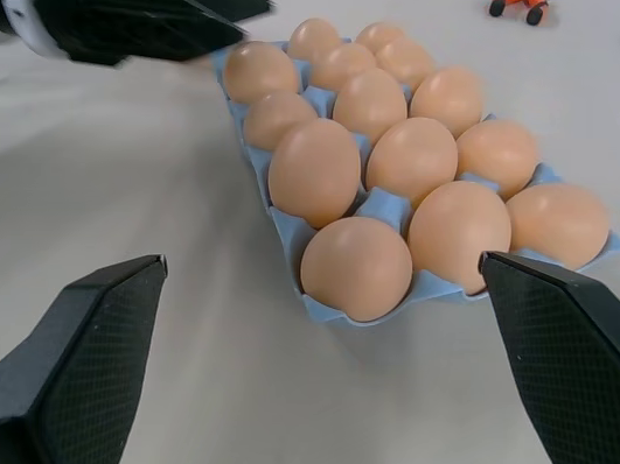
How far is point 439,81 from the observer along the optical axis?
0.854 feet

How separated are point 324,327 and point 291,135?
0.275 ft

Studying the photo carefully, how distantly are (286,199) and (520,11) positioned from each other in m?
0.429

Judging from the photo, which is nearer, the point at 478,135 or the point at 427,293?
the point at 427,293

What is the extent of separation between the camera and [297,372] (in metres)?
0.175

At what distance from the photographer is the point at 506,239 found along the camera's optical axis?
0.185 meters

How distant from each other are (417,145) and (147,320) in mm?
158

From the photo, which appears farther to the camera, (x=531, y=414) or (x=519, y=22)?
(x=519, y=22)

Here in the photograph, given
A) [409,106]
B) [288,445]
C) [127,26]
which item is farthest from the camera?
[409,106]

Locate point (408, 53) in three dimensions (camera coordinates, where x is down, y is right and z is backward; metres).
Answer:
(-0.113, 0.062, -0.289)

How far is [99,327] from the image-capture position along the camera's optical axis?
68 mm

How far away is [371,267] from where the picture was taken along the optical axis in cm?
16.5

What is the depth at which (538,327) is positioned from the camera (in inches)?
3.16

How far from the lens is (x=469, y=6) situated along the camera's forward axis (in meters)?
0.490

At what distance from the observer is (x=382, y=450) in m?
0.155

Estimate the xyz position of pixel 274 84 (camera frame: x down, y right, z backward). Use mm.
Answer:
(-83, -20, -257)

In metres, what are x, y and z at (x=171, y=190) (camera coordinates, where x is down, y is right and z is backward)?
(-0.022, -0.075, -0.247)

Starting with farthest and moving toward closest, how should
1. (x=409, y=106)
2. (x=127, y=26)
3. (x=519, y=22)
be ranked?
1. (x=519, y=22)
2. (x=409, y=106)
3. (x=127, y=26)

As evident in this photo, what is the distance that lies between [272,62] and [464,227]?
5.75 inches

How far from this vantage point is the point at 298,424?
0.160 m

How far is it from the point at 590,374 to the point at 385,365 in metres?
0.118

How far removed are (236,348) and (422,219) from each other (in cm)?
9.1
